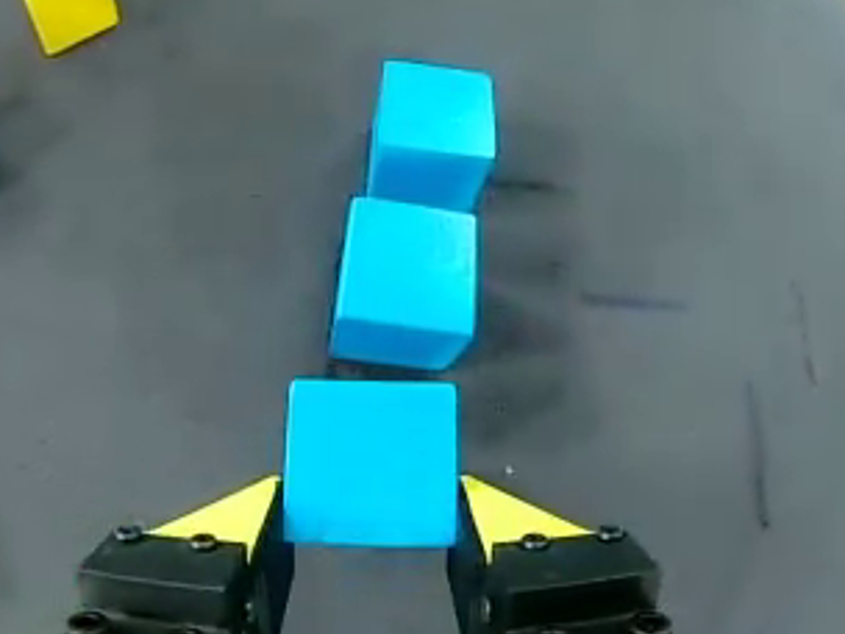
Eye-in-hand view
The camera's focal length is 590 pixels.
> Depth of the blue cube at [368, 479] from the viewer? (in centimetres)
9.6
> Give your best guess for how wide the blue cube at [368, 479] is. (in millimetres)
30
